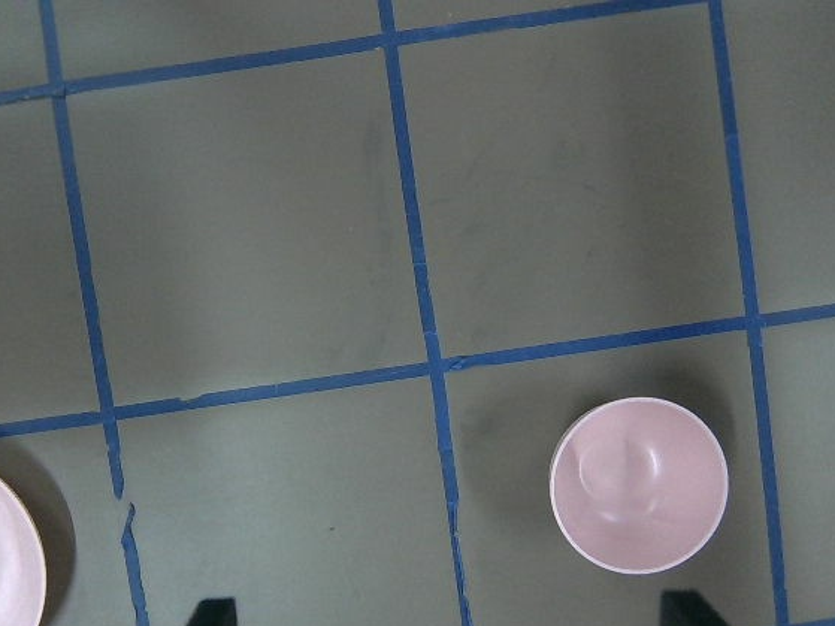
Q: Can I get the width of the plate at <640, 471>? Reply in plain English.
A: The plate at <640, 471>: about 118 millimeters.
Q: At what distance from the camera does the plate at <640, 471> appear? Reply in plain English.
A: About 513 millimeters.
